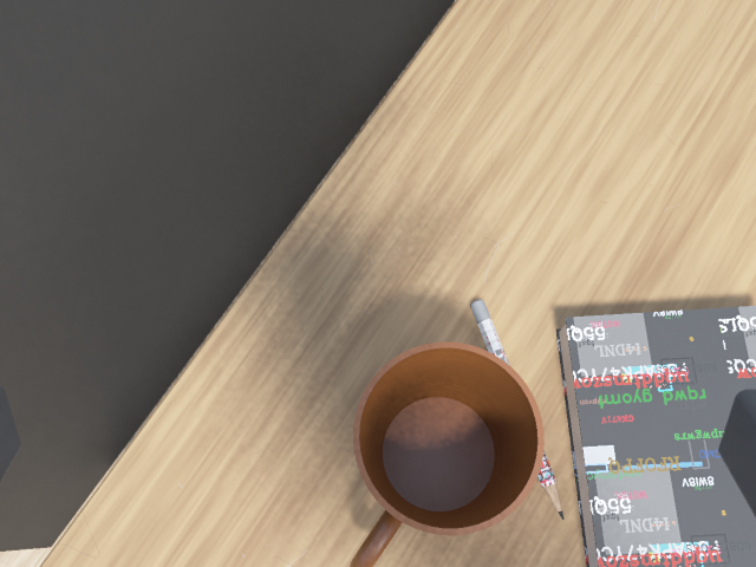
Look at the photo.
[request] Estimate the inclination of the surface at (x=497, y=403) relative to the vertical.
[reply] 5°
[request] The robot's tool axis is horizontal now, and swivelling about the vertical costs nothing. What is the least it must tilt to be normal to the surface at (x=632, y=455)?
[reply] 90°
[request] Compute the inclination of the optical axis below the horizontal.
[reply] 73°
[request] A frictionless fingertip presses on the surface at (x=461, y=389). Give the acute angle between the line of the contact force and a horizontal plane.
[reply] 6°
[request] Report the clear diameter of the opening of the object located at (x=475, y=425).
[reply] 8 centimeters
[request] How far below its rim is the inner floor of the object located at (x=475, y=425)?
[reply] 10 centimeters
